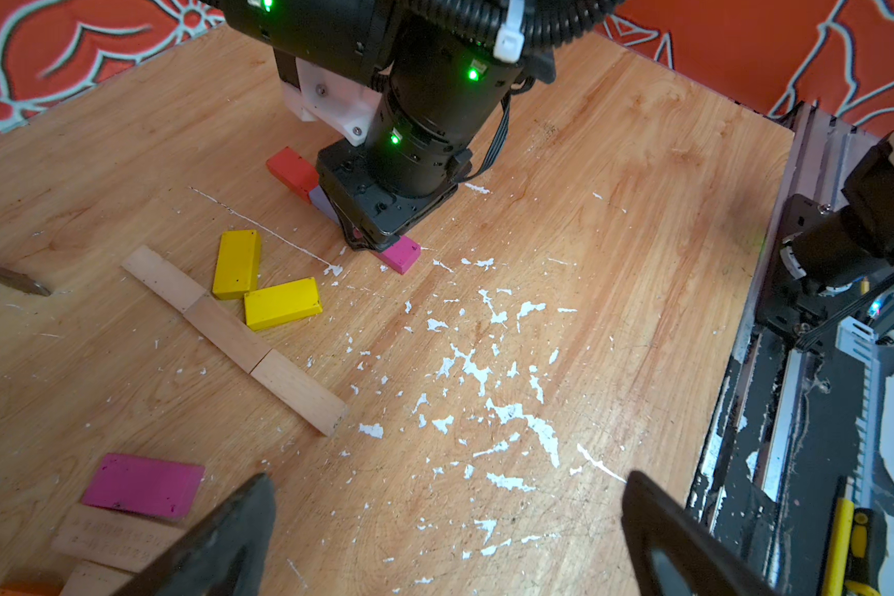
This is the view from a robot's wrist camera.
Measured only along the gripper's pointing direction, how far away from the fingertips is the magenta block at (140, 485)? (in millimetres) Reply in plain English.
The axial distance from the jaws to the magenta block at (140, 485) is 89 mm.
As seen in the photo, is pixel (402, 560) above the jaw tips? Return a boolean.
False.
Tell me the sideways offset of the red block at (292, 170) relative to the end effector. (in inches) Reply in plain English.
The side offset from the fingertips to the red block at (292, 170) works out to 6.3 in to the left.
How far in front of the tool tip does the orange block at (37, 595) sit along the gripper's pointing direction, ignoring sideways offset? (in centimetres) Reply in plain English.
The remaining forward travel before the fingers are even with the orange block at (37, 595) is 4.6 cm.
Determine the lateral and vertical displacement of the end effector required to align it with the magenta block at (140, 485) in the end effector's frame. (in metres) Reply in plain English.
The in-plane displacement from the gripper axis to the magenta block at (140, 485) amounts to 0.204 m to the left and 0.123 m down.
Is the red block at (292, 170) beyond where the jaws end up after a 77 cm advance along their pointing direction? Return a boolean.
false
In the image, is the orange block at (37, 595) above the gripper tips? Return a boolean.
False.
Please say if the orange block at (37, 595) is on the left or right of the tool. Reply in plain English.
In this image, the orange block at (37, 595) sits on the gripper's left.
